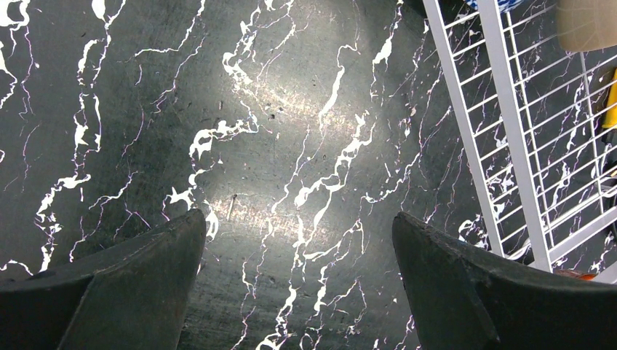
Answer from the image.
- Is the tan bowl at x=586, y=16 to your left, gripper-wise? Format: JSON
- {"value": false}
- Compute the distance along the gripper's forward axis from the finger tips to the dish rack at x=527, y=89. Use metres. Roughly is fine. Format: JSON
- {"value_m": 0.24}
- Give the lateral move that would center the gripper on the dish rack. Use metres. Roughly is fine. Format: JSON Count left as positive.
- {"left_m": -0.27}
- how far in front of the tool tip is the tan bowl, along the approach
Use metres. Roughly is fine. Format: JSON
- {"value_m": 0.18}
